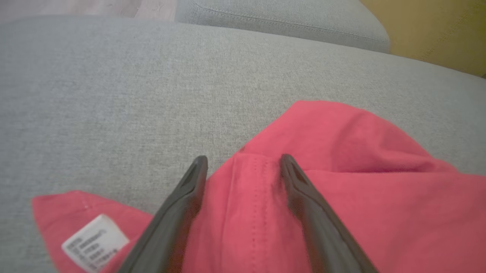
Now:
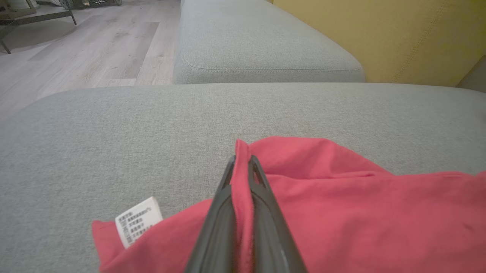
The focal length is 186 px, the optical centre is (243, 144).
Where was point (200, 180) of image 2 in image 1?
[202, 137]
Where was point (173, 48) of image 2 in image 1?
out of view
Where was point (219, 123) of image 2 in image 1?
[229, 72]
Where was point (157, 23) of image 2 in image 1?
out of view
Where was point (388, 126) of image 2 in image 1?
[422, 105]
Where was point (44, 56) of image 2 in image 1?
out of view
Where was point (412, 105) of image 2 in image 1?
[445, 87]
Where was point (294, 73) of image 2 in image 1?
[316, 32]
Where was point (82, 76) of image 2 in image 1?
[72, 11]
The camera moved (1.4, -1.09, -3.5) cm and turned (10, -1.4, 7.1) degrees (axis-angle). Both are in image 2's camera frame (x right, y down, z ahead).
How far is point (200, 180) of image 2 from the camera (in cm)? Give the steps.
Same point in image 1: (202, 137)
Lens distortion: small
Corrected for the turn = (202, 137) rotated by (-10, 1.4, -7.1) degrees = (208, 174)
Disparity in x = 208 − 200 = 8 px, too small to triangulate
Depth by eye ≈ 16.7 cm
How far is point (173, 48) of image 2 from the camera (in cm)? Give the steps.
Same point in image 1: out of view, so can't triangulate
Depth by eye ≈ 137.7 cm
